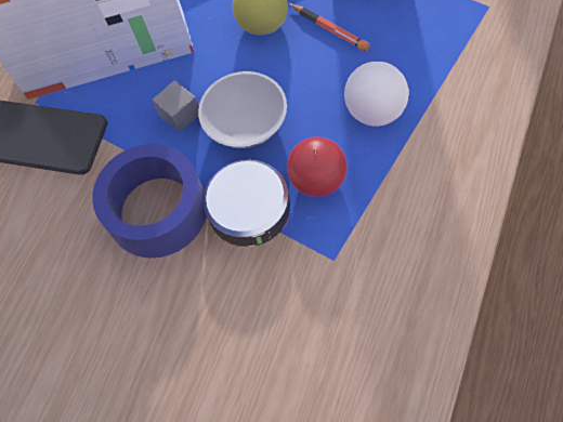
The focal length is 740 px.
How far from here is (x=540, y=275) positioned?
1.522m

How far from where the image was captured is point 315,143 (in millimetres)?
727

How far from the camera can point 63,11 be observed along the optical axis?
29.49 inches

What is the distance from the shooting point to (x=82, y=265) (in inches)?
29.83

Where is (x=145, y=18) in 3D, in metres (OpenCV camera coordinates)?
(-0.144, -0.204, 0.789)

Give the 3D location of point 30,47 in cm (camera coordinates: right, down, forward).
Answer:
(-26.2, -17.2, 78.1)

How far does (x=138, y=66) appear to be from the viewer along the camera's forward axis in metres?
0.853

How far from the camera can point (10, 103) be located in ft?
2.767

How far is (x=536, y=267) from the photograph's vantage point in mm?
1530

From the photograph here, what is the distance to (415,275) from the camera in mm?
716

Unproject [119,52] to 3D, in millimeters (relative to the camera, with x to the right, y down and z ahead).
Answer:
(-179, -176, 824)

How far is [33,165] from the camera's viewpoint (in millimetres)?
806
